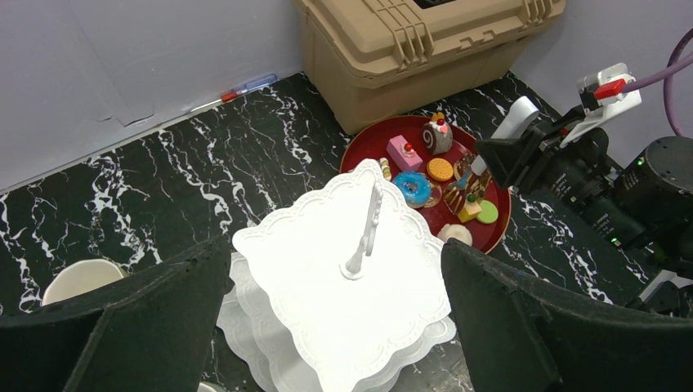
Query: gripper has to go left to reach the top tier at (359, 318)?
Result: no
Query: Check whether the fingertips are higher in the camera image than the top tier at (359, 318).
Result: yes
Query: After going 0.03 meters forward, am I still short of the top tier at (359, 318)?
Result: no
